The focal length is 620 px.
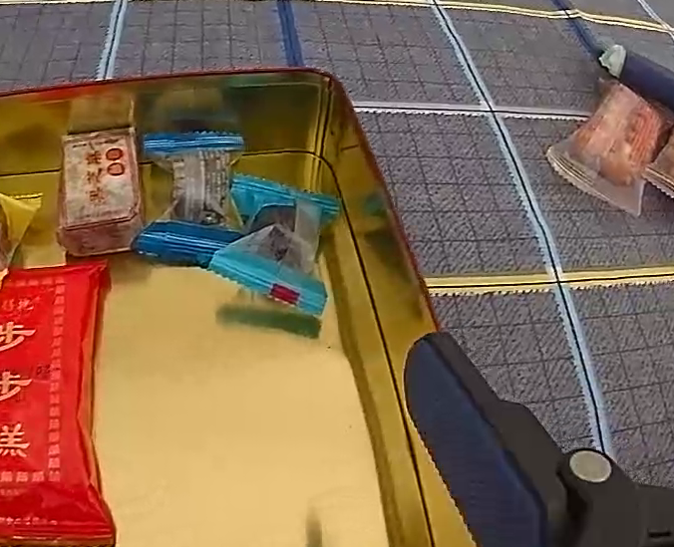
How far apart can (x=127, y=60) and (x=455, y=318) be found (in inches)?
8.73

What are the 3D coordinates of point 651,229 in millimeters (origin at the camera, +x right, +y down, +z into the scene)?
(163, -15, 285)

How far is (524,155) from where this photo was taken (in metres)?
0.304

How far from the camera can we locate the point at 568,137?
292 millimetres

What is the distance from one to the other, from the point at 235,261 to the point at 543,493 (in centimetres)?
15.8

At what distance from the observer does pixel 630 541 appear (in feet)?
0.228

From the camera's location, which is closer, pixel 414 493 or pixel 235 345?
pixel 414 493

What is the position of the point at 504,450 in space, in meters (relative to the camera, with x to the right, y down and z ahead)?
(0.026, 0.027, 0.089)

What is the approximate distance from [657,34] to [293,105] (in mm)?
334

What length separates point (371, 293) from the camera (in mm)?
238

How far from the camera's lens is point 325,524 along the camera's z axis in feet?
0.625

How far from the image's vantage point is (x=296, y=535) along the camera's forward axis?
18.7 centimetres

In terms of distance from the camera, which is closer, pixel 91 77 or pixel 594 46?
pixel 91 77

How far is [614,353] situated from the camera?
0.242 metres

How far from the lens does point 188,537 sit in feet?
0.592

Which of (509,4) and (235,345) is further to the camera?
(509,4)

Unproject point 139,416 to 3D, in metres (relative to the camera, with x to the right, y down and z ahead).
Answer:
(-0.066, 0.051, 0.201)

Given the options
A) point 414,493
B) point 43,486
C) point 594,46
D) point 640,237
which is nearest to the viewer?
point 43,486

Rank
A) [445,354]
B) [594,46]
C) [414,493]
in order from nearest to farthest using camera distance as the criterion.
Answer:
[445,354] → [414,493] → [594,46]

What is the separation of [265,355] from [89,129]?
12.0 centimetres

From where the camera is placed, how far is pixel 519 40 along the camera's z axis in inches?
14.52

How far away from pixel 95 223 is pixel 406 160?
0.148 meters

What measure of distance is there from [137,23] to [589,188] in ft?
0.897
